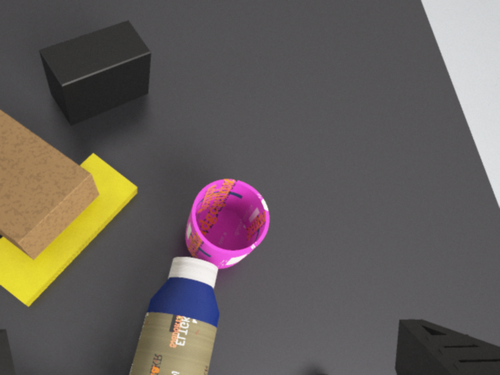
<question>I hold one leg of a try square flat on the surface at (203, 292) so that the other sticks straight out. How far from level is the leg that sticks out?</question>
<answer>53 deg</answer>
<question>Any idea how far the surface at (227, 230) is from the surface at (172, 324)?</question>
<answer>9.0 cm</answer>
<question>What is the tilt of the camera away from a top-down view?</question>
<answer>27 deg</answer>
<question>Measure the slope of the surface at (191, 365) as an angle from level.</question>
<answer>26 deg</answer>
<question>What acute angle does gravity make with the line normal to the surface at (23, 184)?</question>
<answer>9 deg</answer>
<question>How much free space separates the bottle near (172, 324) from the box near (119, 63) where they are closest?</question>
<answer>12.9 cm</answer>
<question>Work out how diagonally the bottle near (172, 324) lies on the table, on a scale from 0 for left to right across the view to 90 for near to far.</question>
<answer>79 deg</answer>
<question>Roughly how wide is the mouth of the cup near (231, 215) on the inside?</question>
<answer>4.6 cm</answer>
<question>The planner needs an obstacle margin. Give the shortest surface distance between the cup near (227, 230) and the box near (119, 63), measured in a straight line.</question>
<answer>10.3 cm</answer>
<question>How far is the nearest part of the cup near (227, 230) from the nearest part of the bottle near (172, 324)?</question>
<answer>0.5 cm</answer>
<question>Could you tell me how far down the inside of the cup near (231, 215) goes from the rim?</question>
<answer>4.5 cm</answer>
